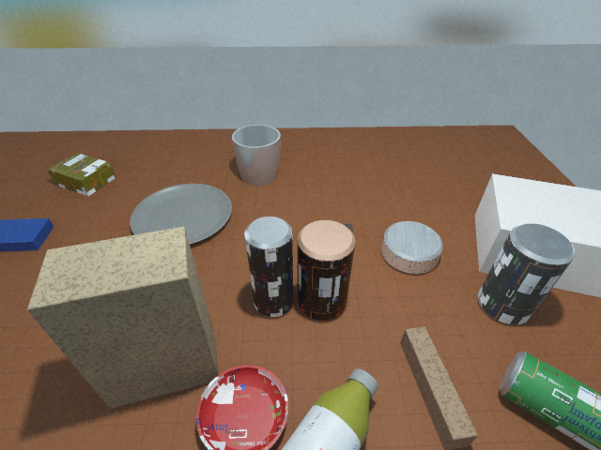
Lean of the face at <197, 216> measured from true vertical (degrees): 90°
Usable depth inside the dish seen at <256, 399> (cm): 2cm
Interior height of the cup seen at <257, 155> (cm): 9cm
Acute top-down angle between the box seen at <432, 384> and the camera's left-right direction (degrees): 80°
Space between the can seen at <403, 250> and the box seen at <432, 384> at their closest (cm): 11cm
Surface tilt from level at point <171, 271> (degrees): 0°
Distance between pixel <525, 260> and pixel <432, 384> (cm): 17cm
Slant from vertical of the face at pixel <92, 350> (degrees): 0°
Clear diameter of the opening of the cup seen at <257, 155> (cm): 8cm
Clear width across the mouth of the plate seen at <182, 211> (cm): 16cm
